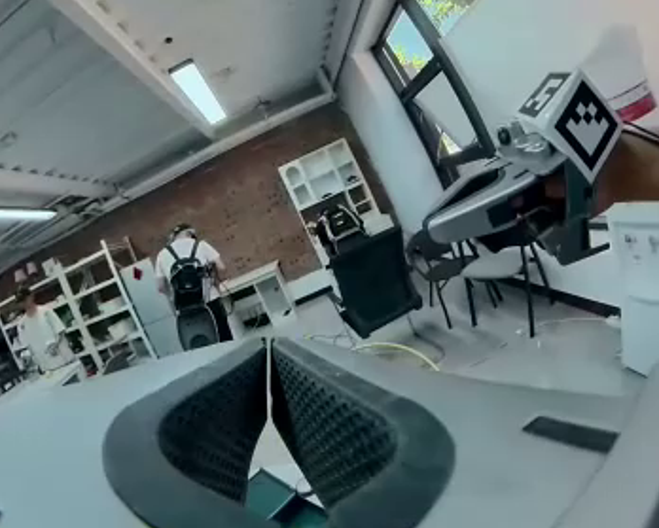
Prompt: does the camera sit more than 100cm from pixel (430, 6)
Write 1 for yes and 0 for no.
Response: 1

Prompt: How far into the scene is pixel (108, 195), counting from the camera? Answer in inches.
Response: 216.0

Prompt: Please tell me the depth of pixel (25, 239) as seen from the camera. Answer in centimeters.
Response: 485.5

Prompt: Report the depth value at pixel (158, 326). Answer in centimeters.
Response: 559.4

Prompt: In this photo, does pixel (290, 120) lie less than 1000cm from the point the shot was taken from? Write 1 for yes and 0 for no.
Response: 1

